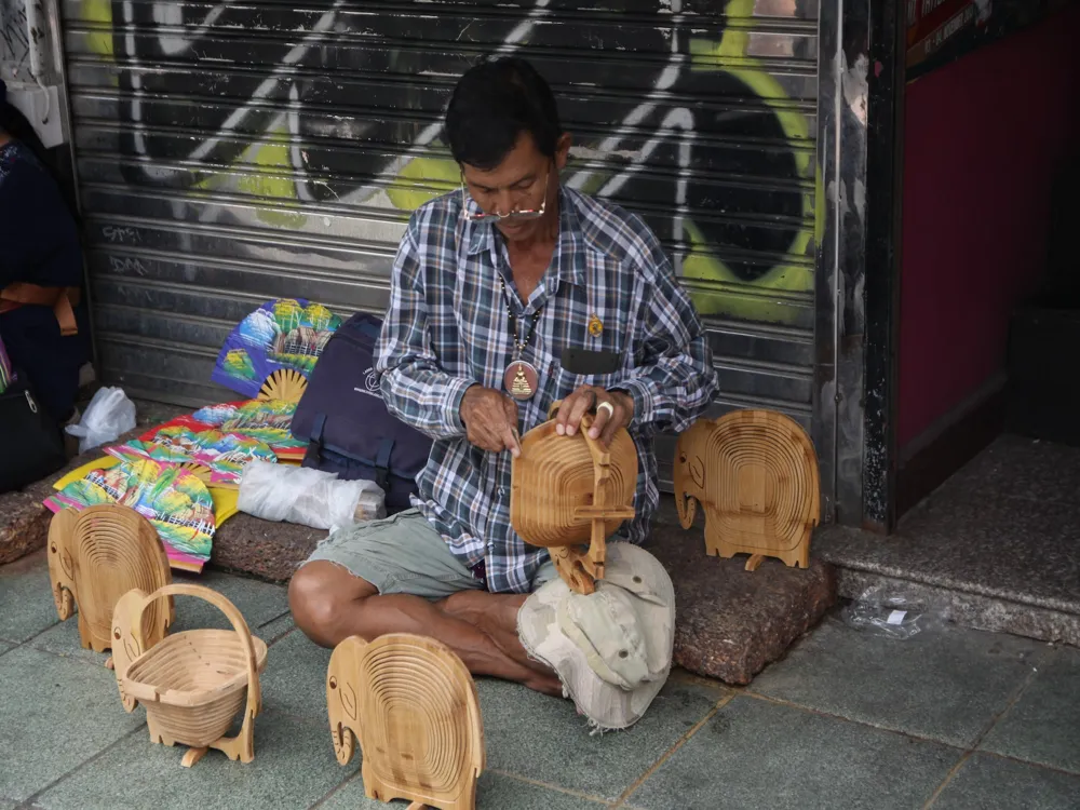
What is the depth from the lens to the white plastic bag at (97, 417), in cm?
509.0
